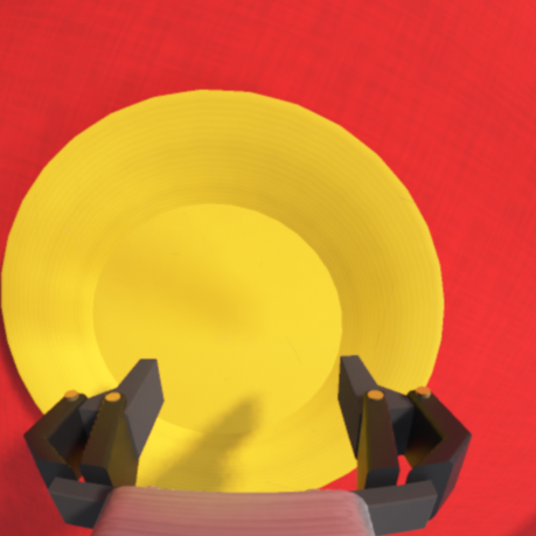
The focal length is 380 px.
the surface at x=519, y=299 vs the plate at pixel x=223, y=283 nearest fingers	The plate at pixel x=223, y=283.
